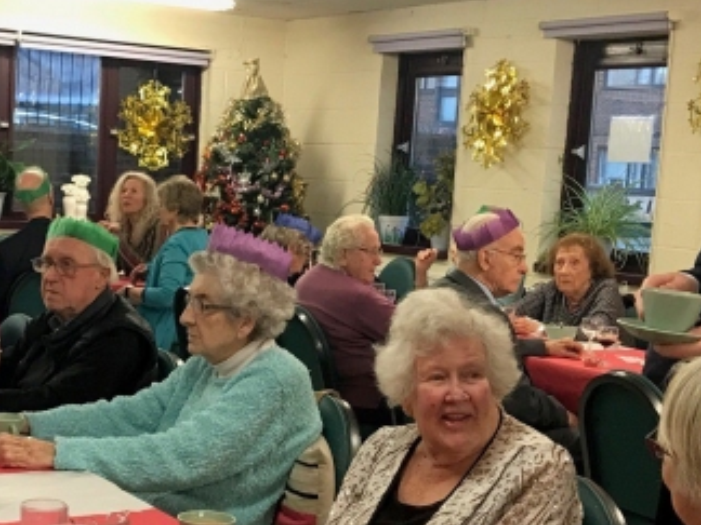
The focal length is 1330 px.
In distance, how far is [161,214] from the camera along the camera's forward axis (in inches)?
299

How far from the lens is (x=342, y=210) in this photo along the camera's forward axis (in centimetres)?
1121

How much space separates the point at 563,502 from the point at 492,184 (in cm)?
730

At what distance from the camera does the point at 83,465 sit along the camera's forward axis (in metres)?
3.24

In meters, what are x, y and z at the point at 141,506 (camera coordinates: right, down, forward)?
(-0.47, 0.55, 2.94)

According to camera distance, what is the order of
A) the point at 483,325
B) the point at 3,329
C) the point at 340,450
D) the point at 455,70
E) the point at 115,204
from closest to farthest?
the point at 483,325 → the point at 340,450 → the point at 3,329 → the point at 115,204 → the point at 455,70

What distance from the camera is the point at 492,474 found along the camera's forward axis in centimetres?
254

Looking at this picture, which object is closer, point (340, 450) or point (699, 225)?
point (340, 450)

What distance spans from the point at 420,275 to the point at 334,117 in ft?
9.49

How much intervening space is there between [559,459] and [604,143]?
6.89m

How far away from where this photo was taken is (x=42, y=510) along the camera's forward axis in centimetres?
219

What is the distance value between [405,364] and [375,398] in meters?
3.01

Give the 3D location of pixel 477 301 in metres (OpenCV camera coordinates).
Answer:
(0.27, 0.08, 2.86)

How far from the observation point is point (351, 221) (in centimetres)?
609

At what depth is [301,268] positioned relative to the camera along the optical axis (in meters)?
8.06

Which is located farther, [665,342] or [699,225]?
[699,225]

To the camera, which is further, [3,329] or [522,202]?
[522,202]

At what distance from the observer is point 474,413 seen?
8.72 ft

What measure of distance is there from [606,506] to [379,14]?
28.5 feet

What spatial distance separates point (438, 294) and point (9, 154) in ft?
27.6

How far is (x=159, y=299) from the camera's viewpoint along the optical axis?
616cm

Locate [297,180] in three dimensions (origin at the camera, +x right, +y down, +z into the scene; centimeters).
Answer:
(-44, -67, 1105)

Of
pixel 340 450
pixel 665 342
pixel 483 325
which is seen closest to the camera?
pixel 665 342
